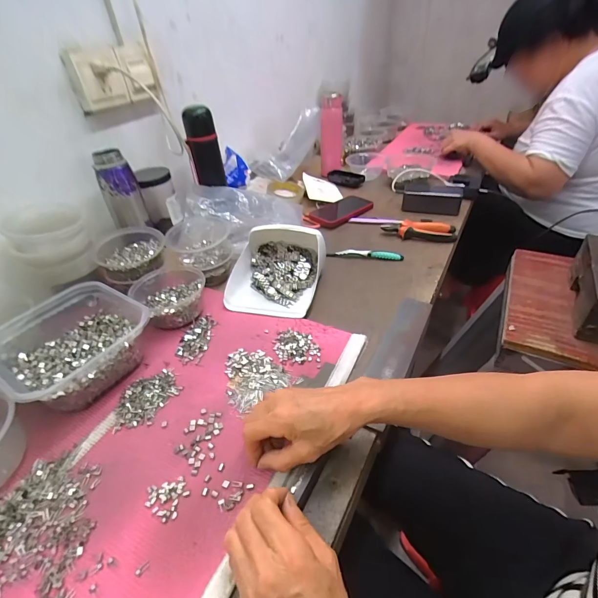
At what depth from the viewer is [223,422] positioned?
15.91 inches

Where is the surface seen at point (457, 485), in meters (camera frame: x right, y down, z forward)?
(0.231, 0.271, 0.491)

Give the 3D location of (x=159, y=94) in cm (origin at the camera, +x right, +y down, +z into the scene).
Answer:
(-29.2, -42.9, 70.7)

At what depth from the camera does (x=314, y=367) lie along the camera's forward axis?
0.46 meters

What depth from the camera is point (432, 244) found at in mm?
696

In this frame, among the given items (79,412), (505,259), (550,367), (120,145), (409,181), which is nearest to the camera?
(79,412)

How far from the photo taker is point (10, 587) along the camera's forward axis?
0.29m

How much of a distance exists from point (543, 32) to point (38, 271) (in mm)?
1207

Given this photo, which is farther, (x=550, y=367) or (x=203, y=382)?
(x=550, y=367)

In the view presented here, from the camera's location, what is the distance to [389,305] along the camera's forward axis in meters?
0.56

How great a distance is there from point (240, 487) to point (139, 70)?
29.46 inches

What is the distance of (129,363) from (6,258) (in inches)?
10.60

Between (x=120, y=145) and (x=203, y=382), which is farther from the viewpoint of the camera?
(x=120, y=145)

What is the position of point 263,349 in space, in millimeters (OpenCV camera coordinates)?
(-51, 73, 489)

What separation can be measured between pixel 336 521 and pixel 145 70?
813mm

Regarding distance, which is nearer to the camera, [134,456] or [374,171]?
[134,456]

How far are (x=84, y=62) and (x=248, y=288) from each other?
471 millimetres

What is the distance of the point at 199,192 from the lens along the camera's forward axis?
2.298 ft

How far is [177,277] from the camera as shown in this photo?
0.59 meters

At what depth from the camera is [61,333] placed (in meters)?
0.51

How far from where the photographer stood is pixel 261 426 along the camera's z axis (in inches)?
12.72

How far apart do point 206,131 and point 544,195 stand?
86.1cm

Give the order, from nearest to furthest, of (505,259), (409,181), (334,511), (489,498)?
1. (334,511)
2. (489,498)
3. (409,181)
4. (505,259)
